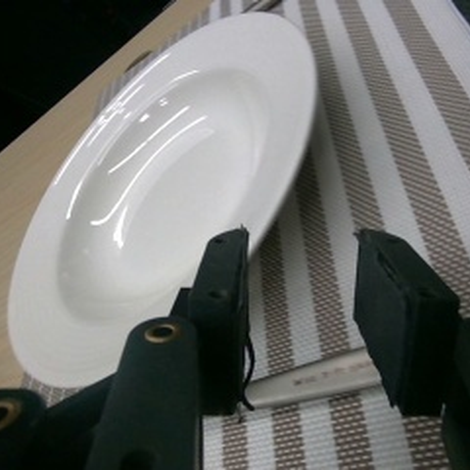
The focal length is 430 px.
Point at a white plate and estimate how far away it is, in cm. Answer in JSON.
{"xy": [179, 171], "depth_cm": 26.2}
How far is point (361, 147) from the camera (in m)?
0.187
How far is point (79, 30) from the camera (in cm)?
156.8
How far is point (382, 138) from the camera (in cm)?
18.2
